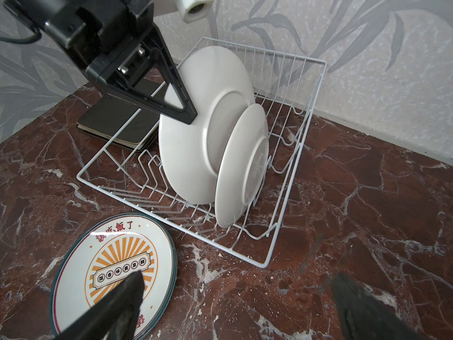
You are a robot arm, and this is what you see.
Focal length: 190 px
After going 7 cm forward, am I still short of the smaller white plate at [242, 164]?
Yes.

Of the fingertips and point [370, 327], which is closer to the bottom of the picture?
Point [370, 327].

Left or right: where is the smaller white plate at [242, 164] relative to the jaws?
Right.

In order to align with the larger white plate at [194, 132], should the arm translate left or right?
Left.

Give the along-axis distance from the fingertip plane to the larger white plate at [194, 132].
149 mm.

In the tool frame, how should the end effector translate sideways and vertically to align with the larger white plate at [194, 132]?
Left 43 mm and up 27 mm.

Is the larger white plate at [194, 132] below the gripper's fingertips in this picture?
No.

